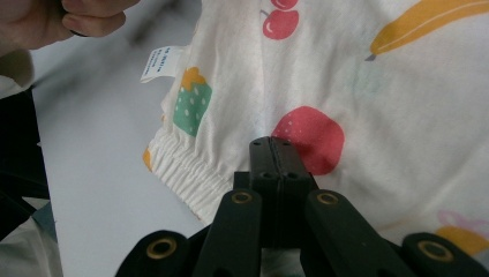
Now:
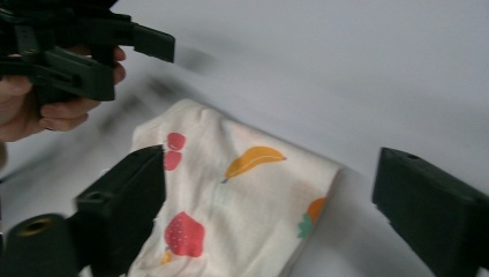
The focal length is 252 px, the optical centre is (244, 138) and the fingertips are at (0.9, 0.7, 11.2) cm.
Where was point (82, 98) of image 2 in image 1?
out of view
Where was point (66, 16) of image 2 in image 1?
out of view
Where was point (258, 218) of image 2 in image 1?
[456, 112]
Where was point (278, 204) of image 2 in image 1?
out of view
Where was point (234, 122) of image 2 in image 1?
out of view
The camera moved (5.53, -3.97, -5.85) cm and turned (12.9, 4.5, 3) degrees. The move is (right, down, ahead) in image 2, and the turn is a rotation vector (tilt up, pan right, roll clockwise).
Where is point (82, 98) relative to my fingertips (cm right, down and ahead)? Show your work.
In image 1: out of view, so can't triangulate
Estimated depth ≈ 23.8 cm
Right of the camera ≈ -15.5 cm
Down from the camera ≈ -3.8 cm
Offset = (right, down, depth) − fingertips = (-15.5, -3.8, 23.8) − (0.9, 0.7, 11.2) = (-16.4, -4.5, 12.6) cm
Is that point where the fingertips would close? no
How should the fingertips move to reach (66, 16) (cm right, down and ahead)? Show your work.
In image 1: out of view, so can't triangulate
Estimated depth ≈ 20.5 cm
Right of the camera ≈ -14.7 cm
Down from the camera ≈ -10.0 cm
Offset = (right, down, depth) − fingertips = (-14.7, -10.0, 20.5) − (0.9, 0.7, 11.2) = (-15.6, -10.7, 9.3) cm
Is that point where the fingertips would close? no
